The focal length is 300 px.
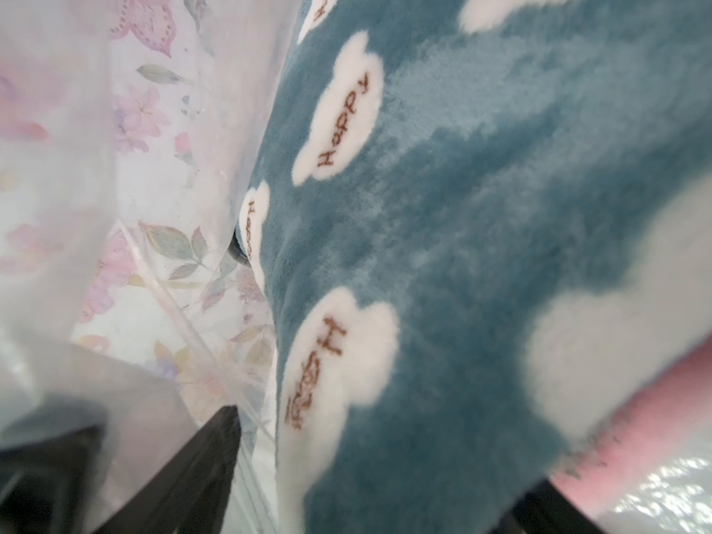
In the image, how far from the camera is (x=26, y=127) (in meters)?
0.34

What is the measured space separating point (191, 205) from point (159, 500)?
467 mm

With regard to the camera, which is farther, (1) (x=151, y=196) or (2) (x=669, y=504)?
(1) (x=151, y=196)

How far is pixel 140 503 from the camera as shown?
6.0cm

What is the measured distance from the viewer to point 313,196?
15.9cm

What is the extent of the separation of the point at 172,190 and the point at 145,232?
0.07 m

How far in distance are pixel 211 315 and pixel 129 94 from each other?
0.32 meters

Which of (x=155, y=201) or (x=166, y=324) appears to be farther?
(x=166, y=324)

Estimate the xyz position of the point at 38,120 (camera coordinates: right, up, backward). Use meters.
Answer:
(-0.381, 0.163, -0.341)

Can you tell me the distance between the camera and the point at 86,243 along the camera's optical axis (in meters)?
0.39

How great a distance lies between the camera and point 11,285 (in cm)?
35.5

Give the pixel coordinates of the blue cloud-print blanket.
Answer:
(484, 232)

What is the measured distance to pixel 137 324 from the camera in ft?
1.45

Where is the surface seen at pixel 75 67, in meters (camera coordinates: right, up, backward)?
(-0.347, 0.230, -0.349)

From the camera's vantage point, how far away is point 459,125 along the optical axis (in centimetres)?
9.4

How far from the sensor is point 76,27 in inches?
13.49

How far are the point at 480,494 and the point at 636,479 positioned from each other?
0.13m

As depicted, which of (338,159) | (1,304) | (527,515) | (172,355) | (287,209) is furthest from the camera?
(172,355)
